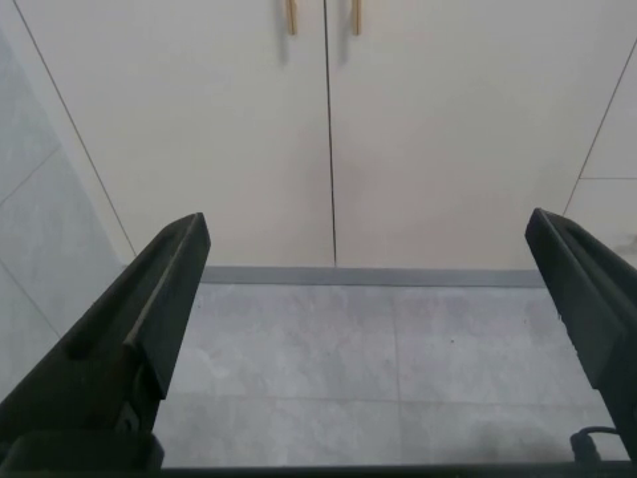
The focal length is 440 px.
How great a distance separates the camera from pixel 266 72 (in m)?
0.63

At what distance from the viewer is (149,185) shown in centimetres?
77.9

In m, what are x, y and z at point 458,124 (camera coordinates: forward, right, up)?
(0.667, 0.218, 0.180)

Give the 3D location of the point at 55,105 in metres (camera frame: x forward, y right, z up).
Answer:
(0.680, -0.403, 0.204)

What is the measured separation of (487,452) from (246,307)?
22.31 inches

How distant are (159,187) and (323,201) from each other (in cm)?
29.0

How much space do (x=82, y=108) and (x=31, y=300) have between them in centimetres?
30.3

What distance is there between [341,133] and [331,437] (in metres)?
0.53

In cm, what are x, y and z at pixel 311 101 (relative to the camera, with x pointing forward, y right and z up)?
(65.5, -1.1, 20.7)

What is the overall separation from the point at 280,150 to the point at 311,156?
0.167 feet

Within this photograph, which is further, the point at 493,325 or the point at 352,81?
the point at 493,325

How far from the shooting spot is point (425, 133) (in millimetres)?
682

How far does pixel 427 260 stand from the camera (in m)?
0.89

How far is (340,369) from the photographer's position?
86.9cm

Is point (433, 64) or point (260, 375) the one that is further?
point (260, 375)

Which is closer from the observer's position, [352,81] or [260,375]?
[352,81]

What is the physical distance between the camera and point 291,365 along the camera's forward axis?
88.3 cm

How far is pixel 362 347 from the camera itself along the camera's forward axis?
2.960 ft

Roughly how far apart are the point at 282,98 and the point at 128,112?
0.24 metres

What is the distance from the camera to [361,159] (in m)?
0.72

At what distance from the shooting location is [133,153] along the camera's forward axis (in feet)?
2.41
